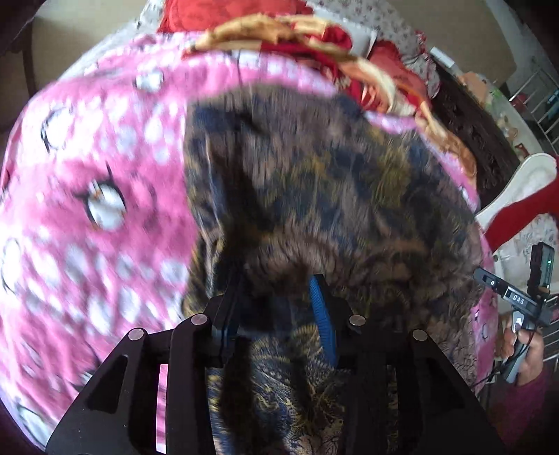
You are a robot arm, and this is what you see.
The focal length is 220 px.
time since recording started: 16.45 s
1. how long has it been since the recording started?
it's been 16.45 s since the recording started.
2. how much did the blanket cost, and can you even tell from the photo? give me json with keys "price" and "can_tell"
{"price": null, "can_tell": false}
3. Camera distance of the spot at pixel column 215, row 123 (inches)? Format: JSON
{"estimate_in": 5.1}
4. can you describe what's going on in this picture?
a dark patterned piece of clothing or cloth is spread over a pink blanket with penguins on it, with black gripper fingers reaching in from the bottom. behind it there's something red and a colourful scarf-like cloth. on the right, a person's hand is holding another black device.
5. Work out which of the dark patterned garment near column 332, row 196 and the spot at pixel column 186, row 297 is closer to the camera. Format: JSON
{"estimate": "spot at pixel column 186, row 297"}
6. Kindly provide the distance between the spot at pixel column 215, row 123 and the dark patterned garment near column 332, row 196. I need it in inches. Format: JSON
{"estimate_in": 4.1}
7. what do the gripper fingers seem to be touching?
the dark patterned fabric
